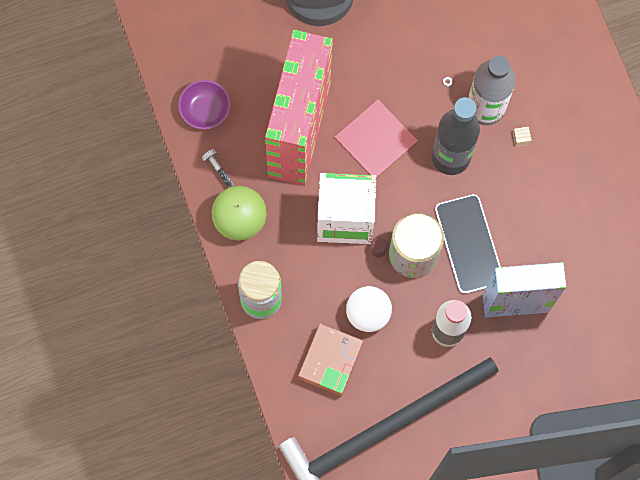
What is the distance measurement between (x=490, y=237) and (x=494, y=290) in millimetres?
170

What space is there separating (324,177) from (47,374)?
0.903m

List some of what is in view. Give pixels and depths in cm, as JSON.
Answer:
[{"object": "bottle", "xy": [451, 323], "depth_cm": 240.5}, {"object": "cylinder", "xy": [378, 247], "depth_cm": 252.5}]

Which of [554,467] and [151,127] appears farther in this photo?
[151,127]

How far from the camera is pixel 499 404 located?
2.500 meters

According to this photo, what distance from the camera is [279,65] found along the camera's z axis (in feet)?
8.613

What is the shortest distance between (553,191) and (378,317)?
345 millimetres

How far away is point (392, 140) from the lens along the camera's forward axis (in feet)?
8.508

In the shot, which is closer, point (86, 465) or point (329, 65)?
point (329, 65)

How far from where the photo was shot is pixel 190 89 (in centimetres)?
259.6

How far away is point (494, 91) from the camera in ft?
8.105

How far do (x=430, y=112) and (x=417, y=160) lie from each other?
0.261ft

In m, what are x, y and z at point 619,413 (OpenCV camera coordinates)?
(0.437, 0.253, 2.489)

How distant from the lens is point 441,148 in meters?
2.489

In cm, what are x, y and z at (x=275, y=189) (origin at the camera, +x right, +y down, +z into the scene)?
(-6.7, -7.6, 257.7)

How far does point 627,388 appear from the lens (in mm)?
2508

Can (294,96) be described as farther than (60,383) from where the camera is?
No

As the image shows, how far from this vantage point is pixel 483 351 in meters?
2.519
